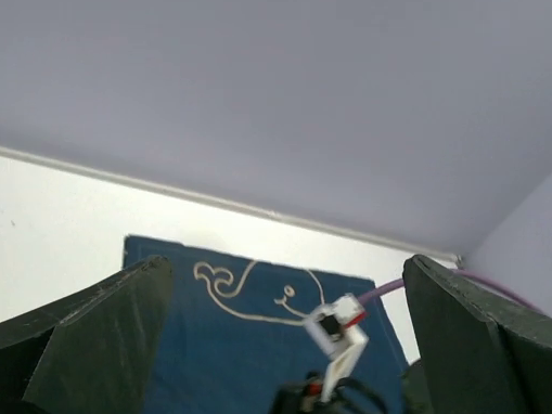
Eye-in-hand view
[request] Pixel (28, 31) is how far from the camera?
[reply] 59.6 centimetres
[request] Pixel (225, 292) is how far from the camera?
[reply] 64.2 centimetres
[request] Pixel (447, 231) is how far from the camera?
[reply] 99.9 centimetres
[request] Pixel (371, 269) is how far from the camera?
[reply] 85.3 centimetres
[request] Pixel (450, 48) is how far from the camera?
[reply] 69.5 centimetres
[request] Pixel (103, 328) is how far from the camera?
[reply] 10.4 centimetres
